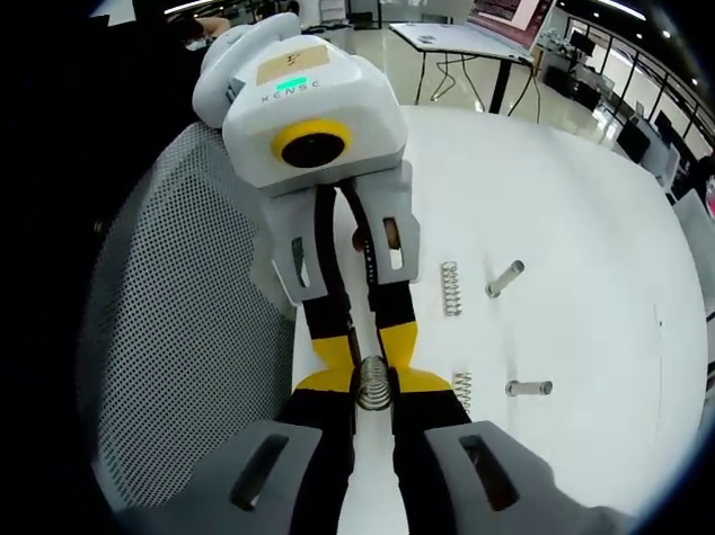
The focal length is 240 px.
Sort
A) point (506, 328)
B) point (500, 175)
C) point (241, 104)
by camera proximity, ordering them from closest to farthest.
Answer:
1. point (241, 104)
2. point (506, 328)
3. point (500, 175)

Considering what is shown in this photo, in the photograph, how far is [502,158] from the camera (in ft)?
1.008

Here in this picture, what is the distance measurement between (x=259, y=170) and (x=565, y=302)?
31.4 cm

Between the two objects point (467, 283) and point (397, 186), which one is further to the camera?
point (467, 283)

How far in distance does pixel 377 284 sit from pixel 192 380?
0.556 feet

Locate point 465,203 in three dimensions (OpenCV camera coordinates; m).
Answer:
(0.135, -0.081, 0.271)

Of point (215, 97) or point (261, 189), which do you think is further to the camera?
point (261, 189)

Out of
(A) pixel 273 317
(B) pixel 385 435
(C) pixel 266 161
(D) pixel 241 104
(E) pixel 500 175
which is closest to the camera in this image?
(D) pixel 241 104

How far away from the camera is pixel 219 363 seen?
0.563ft

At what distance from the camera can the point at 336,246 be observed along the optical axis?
259mm

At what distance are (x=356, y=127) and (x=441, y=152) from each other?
1.015 feet

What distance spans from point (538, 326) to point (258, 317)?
0.953 ft

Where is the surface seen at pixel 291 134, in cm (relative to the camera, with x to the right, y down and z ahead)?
(-2.0, -4.0, 6.2)

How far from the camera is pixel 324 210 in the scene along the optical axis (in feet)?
0.431

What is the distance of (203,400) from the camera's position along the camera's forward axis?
0.147 meters

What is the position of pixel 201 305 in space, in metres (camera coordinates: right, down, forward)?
(-0.131, 0.032, 0.168)

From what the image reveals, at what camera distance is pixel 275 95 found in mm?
52

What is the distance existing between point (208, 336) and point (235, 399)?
6.5 centimetres

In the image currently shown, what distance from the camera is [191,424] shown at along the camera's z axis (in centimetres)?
12.9

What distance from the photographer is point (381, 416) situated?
178 mm

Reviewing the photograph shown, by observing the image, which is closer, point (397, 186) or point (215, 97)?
point (215, 97)

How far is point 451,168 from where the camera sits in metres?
0.300

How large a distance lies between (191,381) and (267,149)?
0.608 feet
